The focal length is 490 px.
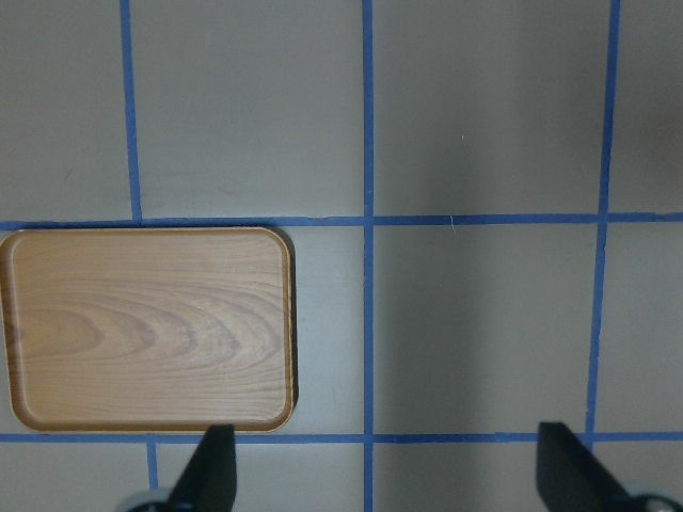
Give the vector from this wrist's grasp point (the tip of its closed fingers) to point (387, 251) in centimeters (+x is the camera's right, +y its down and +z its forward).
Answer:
(3.2, -6.3, 36.1)

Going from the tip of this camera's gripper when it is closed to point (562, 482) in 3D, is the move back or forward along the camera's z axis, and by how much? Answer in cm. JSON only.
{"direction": "back", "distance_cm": 3.1}

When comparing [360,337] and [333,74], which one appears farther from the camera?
[360,337]

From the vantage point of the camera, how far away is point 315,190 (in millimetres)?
514

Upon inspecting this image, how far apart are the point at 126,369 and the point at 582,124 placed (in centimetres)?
54.7

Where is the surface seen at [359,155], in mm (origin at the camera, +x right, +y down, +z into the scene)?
(13, -103, 509)

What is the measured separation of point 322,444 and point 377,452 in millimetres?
61

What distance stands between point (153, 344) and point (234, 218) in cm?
16.4

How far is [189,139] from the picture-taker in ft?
1.671

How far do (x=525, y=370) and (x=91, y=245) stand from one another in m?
0.484

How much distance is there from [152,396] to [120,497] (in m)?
0.130

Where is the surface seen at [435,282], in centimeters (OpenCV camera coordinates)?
(9.5, 2.9, 52.5)

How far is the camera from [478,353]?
1.751 feet

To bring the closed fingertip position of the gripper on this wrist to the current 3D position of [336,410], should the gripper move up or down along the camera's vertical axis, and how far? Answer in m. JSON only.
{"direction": "down", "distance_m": 0.112}

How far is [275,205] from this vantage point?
20.35 inches

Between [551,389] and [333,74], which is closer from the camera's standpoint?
[333,74]

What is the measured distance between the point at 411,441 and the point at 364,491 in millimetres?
79

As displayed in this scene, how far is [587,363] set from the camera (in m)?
0.533

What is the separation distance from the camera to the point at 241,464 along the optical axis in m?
0.554

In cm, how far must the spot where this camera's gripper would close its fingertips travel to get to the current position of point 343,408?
39.9

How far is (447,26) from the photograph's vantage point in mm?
491

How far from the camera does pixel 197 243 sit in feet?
1.709

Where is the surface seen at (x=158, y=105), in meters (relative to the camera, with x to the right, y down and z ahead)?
(-0.192, -0.154, 0.505)

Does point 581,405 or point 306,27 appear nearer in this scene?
point 306,27

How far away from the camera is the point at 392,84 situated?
0.500 meters
